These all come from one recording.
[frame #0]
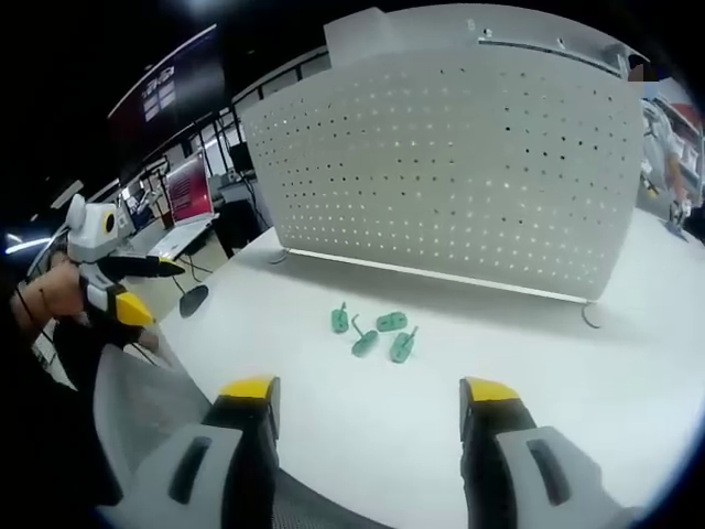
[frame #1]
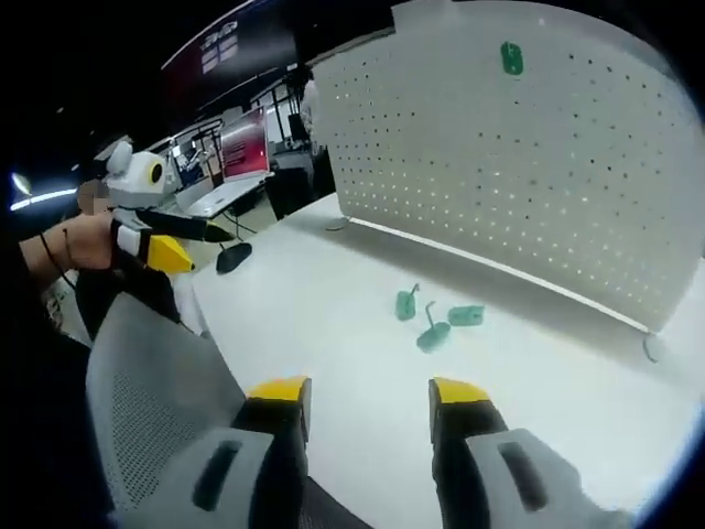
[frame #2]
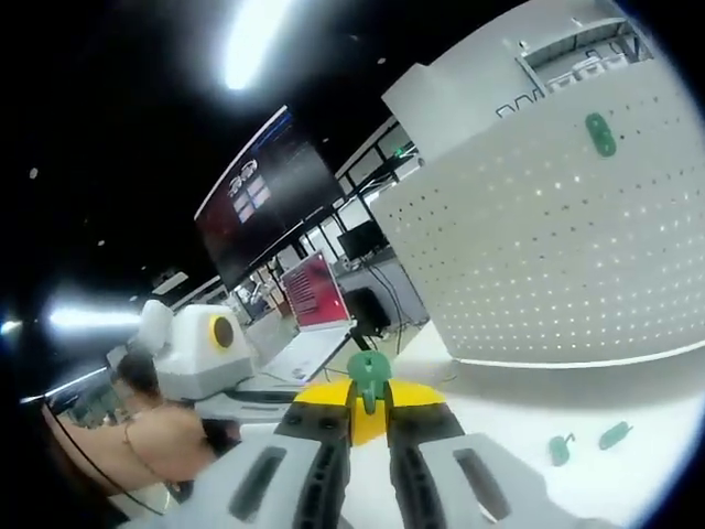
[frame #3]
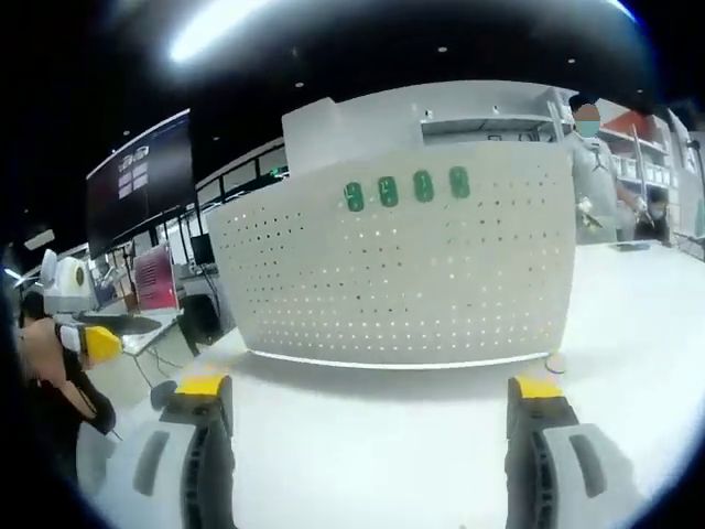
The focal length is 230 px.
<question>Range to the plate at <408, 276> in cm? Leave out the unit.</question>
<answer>35.4</answer>
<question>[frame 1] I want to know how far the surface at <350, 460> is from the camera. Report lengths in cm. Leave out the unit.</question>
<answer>16.4</answer>
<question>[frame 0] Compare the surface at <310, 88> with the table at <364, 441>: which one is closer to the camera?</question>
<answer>table at <364, 441></answer>
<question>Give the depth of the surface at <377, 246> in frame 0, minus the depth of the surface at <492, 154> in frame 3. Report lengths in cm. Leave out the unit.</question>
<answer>16.8</answer>
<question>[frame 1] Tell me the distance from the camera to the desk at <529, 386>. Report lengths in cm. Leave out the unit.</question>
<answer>18.5</answer>
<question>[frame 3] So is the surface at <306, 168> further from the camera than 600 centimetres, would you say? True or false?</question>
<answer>false</answer>
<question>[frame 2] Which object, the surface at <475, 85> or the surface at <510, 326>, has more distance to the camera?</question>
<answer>surface at <475, 85></answer>
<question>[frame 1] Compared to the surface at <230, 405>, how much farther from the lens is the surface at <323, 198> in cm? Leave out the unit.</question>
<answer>48.9</answer>
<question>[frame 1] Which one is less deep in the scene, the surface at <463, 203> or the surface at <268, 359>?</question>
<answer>surface at <268, 359></answer>
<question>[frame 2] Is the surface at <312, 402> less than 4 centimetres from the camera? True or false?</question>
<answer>false</answer>
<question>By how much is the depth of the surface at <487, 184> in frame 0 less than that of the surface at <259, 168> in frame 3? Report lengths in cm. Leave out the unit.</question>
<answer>344.3</answer>
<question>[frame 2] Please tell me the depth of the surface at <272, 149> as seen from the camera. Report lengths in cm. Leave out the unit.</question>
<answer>56.1</answer>
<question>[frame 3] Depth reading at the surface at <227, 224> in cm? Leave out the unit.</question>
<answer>42.7</answer>
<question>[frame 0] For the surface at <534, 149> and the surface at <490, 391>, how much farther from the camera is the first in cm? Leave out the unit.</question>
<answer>13.4</answer>
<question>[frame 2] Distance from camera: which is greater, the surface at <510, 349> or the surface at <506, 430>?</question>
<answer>surface at <510, 349></answer>
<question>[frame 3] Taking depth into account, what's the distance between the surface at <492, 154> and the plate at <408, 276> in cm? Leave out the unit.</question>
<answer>22.4</answer>
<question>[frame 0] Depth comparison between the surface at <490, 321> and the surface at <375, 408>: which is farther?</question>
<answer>surface at <490, 321></answer>
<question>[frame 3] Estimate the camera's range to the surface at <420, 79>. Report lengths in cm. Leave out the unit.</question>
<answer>208.3</answer>
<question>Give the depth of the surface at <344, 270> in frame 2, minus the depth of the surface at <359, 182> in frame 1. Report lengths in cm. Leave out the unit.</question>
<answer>295.0</answer>
